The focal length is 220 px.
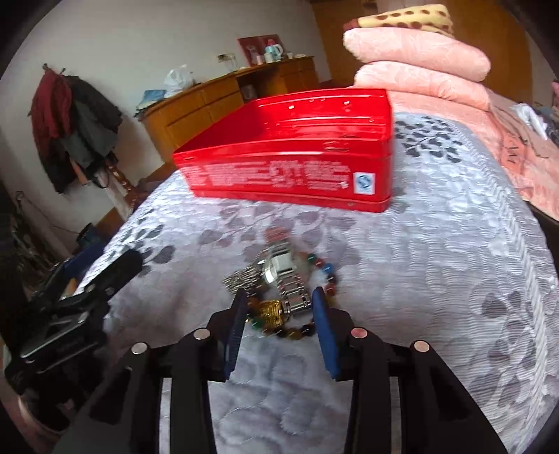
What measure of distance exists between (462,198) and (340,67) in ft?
13.749

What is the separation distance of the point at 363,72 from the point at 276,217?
947 mm

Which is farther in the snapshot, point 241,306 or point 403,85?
point 403,85

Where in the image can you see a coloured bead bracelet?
[331,277]

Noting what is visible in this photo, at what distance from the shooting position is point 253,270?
0.502 ft

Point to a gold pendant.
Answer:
(271, 309)

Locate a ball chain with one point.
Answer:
[241, 279]

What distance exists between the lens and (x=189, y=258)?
0.623 feet

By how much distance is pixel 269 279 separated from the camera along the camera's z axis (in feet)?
0.449

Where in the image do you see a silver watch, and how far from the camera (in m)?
(283, 272), 0.132 m

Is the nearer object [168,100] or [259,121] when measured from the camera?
[259,121]

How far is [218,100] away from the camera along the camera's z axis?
4.754 ft

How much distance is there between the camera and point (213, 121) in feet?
4.906

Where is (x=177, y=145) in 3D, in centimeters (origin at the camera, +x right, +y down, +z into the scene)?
(-75.6, -68.9, 136.0)

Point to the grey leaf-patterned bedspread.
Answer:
(437,279)

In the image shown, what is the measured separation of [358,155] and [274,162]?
0.237 feet

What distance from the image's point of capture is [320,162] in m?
0.158

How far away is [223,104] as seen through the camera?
150.0cm

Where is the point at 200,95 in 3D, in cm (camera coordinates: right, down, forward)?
(-61.2, -110.8, 131.6)

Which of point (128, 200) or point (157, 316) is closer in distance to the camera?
point (157, 316)

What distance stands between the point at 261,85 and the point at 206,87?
853 millimetres

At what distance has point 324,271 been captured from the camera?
14.2cm
